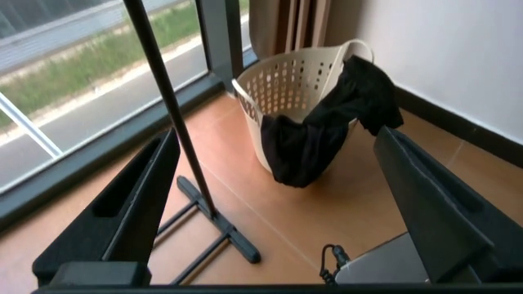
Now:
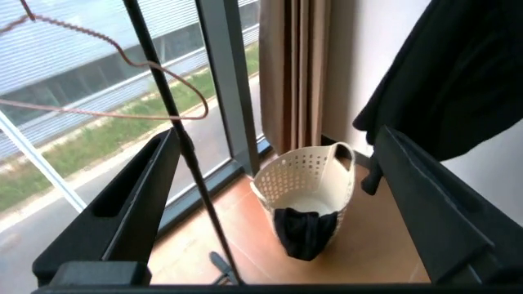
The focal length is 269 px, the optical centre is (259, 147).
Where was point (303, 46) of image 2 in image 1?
out of view
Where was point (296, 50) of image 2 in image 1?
out of view
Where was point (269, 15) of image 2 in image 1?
out of view
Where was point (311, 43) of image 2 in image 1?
out of view
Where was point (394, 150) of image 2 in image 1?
on the gripper
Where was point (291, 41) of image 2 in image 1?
out of view
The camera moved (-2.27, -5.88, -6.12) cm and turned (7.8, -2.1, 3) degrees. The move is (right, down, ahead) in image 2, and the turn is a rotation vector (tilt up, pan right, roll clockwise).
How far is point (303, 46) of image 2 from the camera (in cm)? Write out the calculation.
Same point in image 1: out of view, so can't triangulate
Estimated depth ~ 72.8 cm
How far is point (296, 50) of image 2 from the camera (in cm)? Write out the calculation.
Same point in image 1: out of view, so can't triangulate
Estimated depth ~ 74.0 cm
